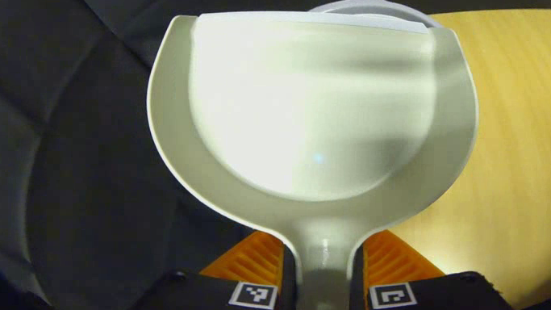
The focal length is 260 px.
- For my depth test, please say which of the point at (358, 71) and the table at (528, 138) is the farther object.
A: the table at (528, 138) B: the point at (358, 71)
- A
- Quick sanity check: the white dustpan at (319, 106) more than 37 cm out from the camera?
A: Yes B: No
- B
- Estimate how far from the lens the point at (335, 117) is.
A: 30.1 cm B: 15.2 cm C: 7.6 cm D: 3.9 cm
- B
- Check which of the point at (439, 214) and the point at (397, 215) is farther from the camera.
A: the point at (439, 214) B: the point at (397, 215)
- A
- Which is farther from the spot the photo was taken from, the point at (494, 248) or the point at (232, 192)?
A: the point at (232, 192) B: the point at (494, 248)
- B
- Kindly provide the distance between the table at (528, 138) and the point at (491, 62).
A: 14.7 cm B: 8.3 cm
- A
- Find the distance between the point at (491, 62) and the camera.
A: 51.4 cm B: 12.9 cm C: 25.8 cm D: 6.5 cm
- C
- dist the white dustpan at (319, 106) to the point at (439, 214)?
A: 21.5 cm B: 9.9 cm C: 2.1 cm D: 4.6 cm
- A
